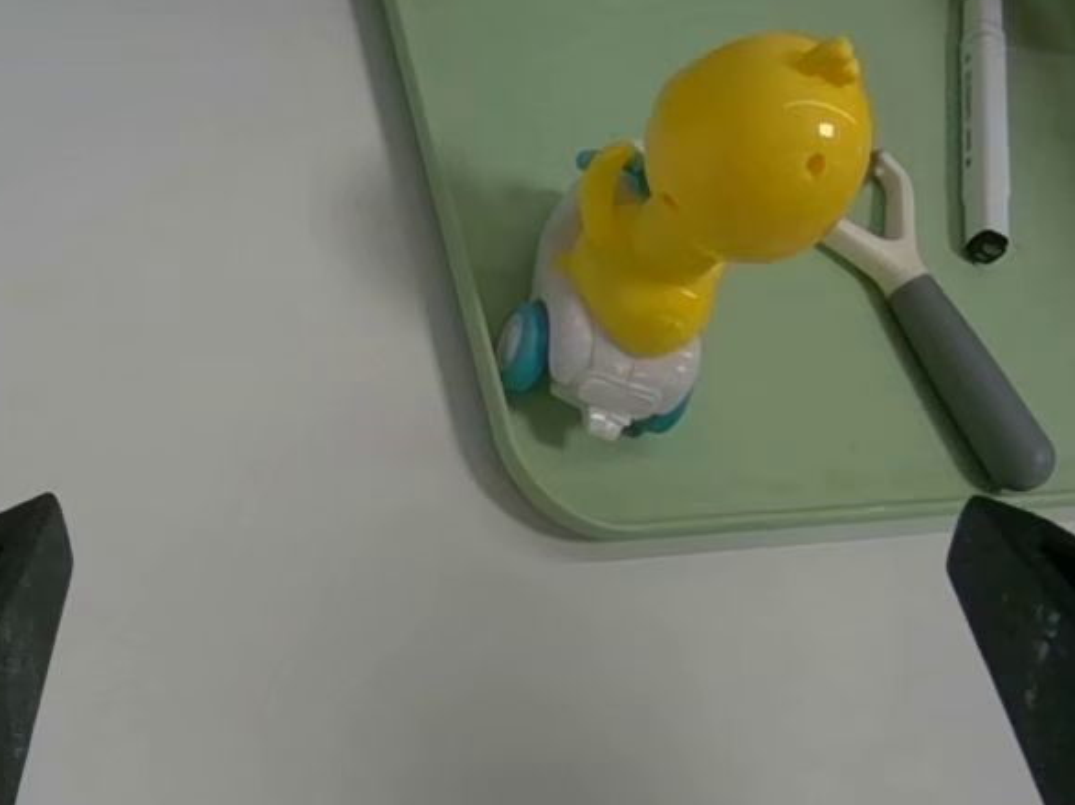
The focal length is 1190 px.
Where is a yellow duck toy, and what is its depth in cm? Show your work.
Location: (760, 116)
Opposite edges: (550, 385), (831, 39)
Span in pixels = sqrt((831 - 550)**2 + (385 - 39)**2) = 446 px
Actual span ~ 11.0 cm
Depth = focal length * actual span / span in pixels = 1190 * 11.0 / 446 = 29.3 cm
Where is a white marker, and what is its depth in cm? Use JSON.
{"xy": [980, 10], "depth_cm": 51.1}
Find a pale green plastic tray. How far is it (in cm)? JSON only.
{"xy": [556, 6], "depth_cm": 42.4}
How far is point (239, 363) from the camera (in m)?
0.32
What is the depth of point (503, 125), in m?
0.39
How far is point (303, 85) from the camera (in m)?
0.37
